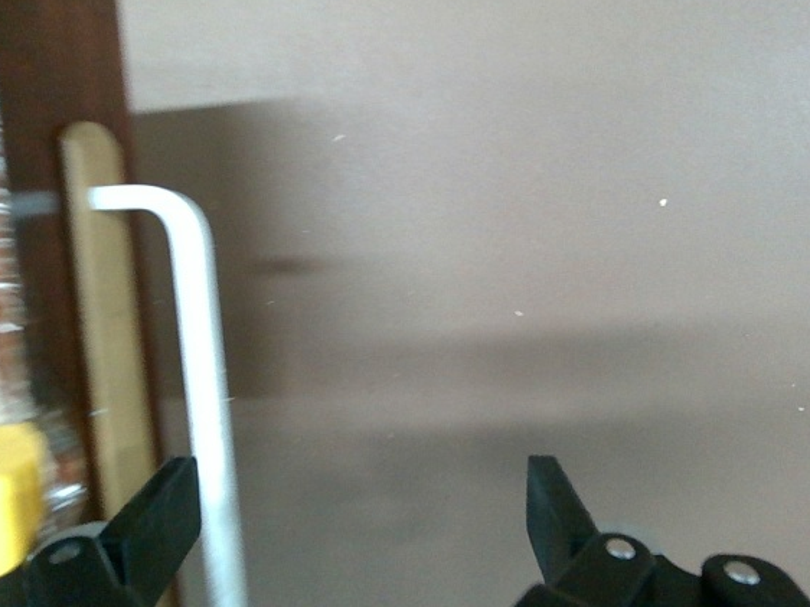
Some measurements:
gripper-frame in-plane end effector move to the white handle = Left: 0.058 m / up: 0.075 m
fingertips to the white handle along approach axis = 0.019 m
